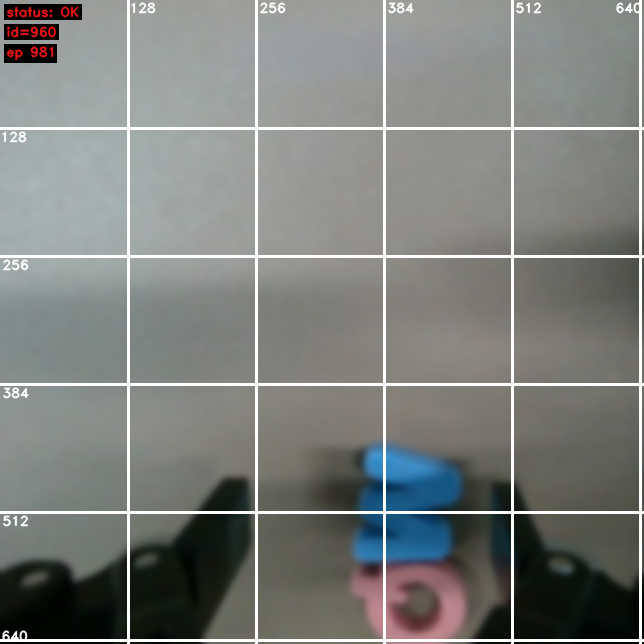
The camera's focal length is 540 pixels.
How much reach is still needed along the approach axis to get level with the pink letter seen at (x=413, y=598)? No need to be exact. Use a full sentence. The gripper's remaining advance to be level with the pink letter seen at (x=413, y=598) is 2 cm.
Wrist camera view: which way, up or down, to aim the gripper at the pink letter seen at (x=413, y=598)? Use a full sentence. From the wrist cam's viewpoint, getting the tool on the pink letter seen at (x=413, y=598) means going down.
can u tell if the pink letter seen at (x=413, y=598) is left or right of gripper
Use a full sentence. The pink letter seen at (x=413, y=598) is positioned to the gripper's right.
